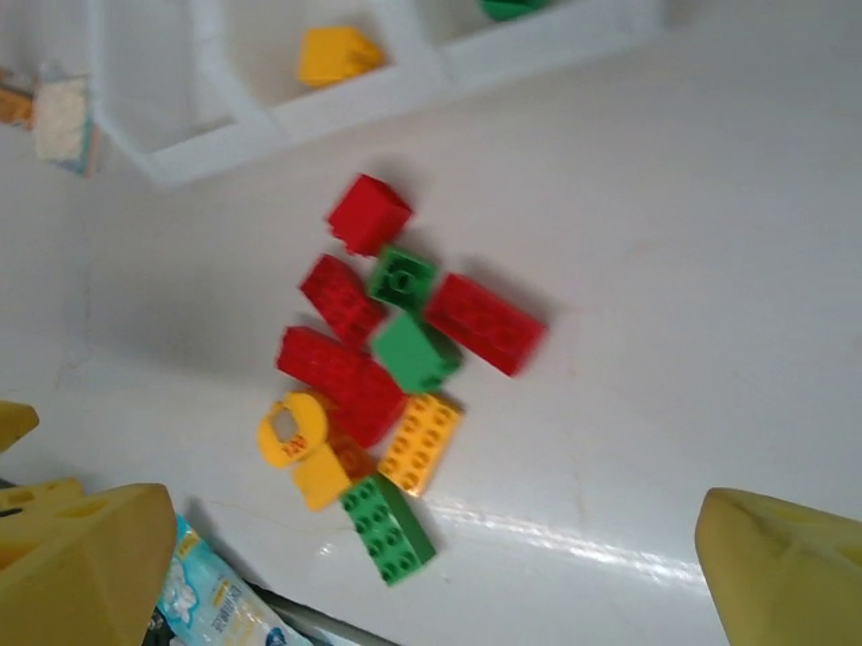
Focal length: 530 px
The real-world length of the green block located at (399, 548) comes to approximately 6.1 cm.
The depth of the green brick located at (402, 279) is 32.3 cm.
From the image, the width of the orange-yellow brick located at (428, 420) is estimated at 3.2 cm.
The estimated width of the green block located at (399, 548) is 3.7 cm.
